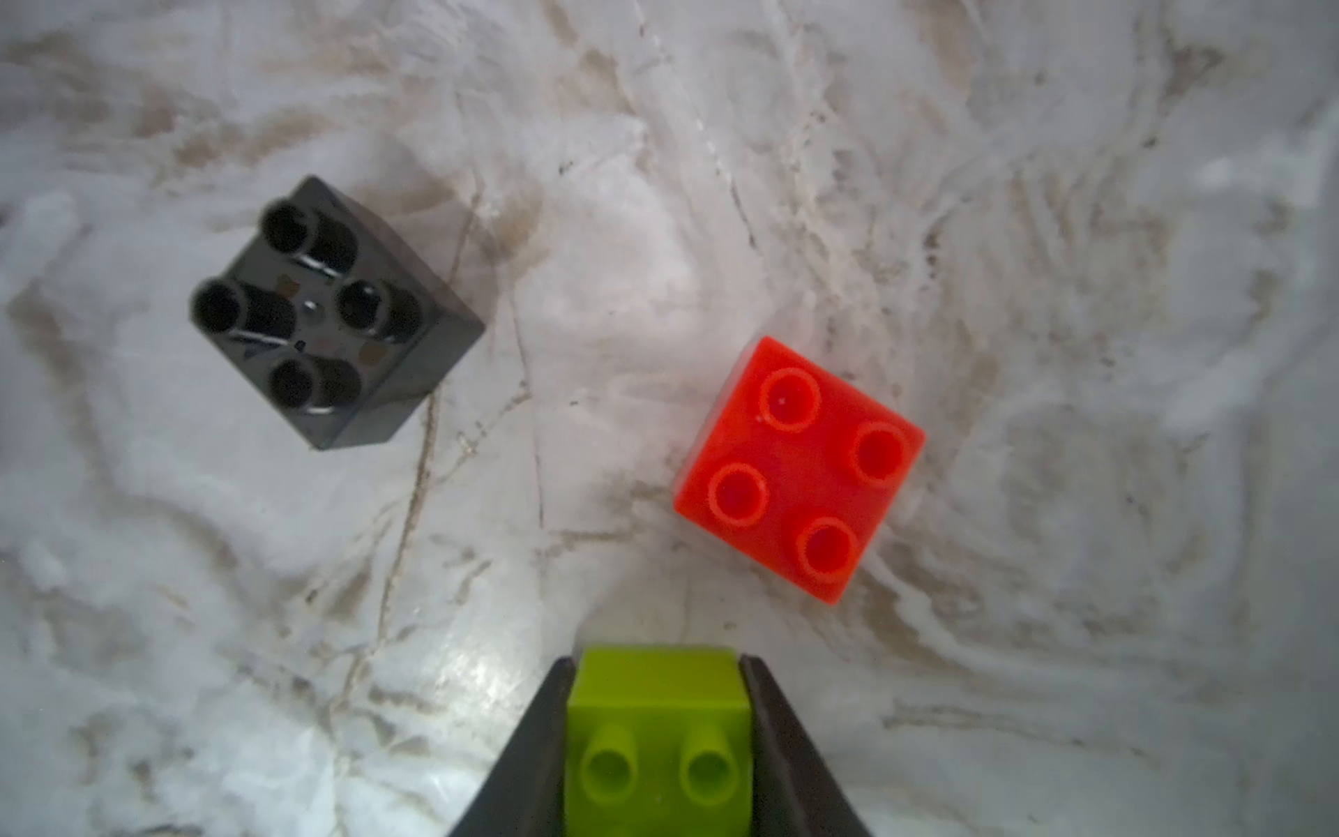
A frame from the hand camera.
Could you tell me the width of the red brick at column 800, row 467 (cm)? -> Approx. 3.2 centimetres
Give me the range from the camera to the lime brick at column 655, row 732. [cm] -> Approx. 7.5 centimetres
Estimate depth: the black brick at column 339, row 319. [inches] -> Approx. 2.9 inches
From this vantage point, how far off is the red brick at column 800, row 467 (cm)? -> Approx. 7.7 centimetres
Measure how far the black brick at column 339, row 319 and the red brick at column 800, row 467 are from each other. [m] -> Approx. 0.077 metres
